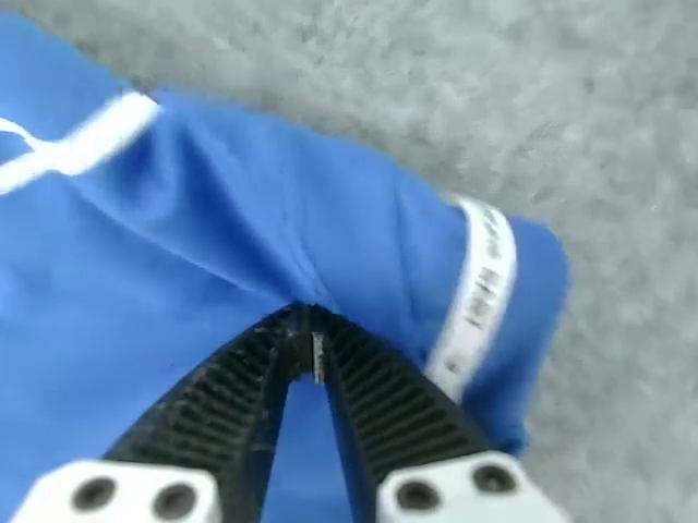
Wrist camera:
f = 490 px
- farthest of the spot at (276,365) and the spot at (51,295): the spot at (51,295)
- the spot at (204,283) distance to camera: 0.142 meters
- the spot at (250,465) depth (from camera): 0.090 meters
- the spot at (635,270) observed depth: 0.152 meters
- the spot at (250,465)–the spot at (124,408) distance: 0.068 meters
- the spot at (541,457) depth: 0.169 meters
- range to the spot at (124,408): 0.141 meters
